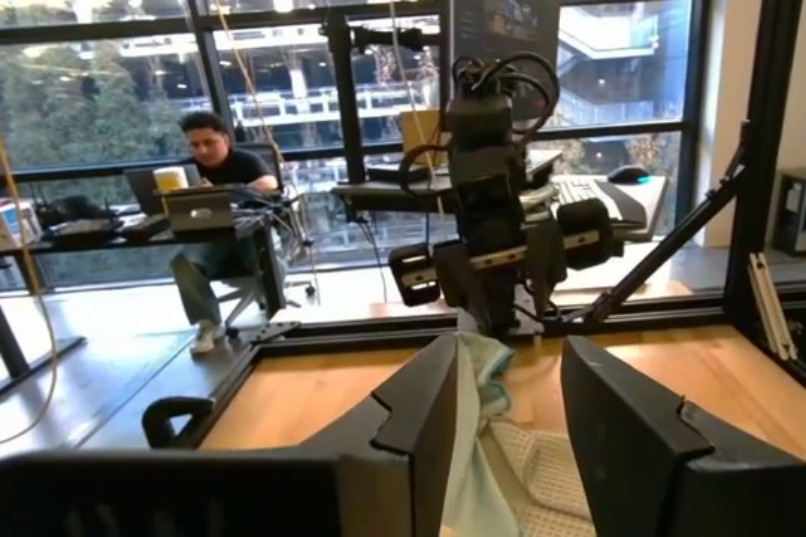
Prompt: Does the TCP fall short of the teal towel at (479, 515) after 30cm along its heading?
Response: no

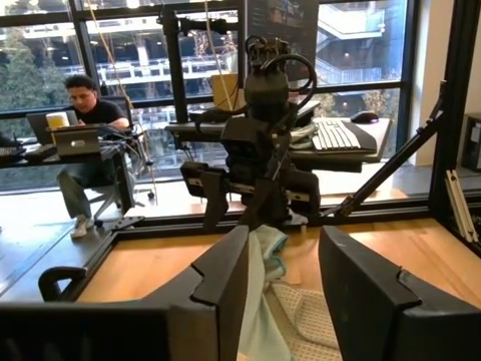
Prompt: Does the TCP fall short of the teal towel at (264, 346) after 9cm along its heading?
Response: yes

